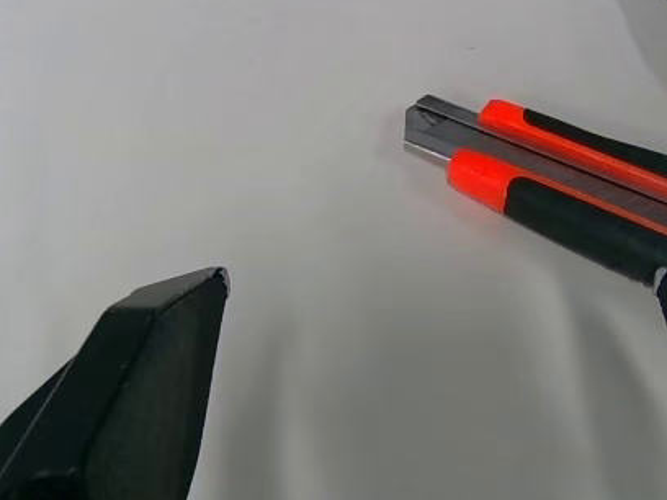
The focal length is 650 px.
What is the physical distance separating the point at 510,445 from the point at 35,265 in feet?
0.426

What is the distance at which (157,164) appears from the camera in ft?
0.618

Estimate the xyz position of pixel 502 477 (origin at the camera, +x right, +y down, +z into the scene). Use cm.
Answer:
(3.6, 4.9, 13.6)

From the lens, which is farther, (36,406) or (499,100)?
(499,100)

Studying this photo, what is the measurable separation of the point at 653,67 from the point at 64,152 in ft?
0.568

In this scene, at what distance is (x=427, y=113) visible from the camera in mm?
178

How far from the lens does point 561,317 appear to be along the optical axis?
150mm

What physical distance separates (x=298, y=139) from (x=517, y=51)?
70 millimetres

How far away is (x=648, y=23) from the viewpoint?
0.619 ft

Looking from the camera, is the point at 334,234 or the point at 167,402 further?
the point at 334,234

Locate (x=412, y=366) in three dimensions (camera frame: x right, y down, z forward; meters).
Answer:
(0.018, 0.027, 0.150)

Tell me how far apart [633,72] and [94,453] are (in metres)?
0.176

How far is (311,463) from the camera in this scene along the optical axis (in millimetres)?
143

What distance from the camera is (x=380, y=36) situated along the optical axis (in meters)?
0.198

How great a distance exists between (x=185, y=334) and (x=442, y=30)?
144 mm

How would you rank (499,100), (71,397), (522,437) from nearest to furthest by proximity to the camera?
(71,397) < (522,437) < (499,100)

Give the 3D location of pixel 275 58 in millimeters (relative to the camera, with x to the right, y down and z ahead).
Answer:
(-17, -59, 200)

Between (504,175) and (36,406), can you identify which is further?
(504,175)

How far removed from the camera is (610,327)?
147 mm

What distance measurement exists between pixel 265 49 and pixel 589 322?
0.125 metres

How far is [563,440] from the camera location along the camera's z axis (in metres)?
0.138

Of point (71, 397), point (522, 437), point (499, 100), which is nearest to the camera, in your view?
point (71, 397)

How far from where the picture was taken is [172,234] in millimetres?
176
